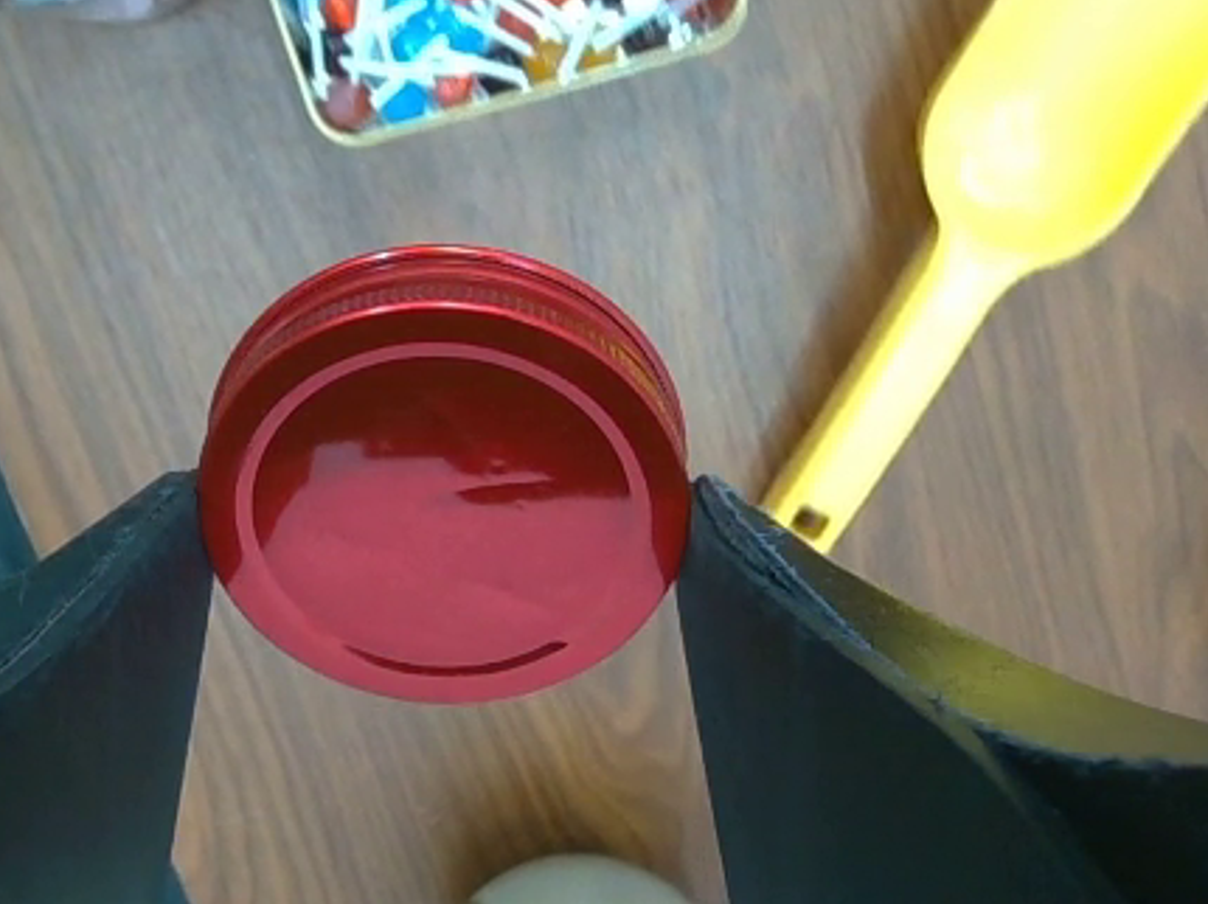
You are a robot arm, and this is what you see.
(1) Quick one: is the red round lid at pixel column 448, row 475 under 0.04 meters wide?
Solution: No
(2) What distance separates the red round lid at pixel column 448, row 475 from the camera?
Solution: Around 13.6 centimeters
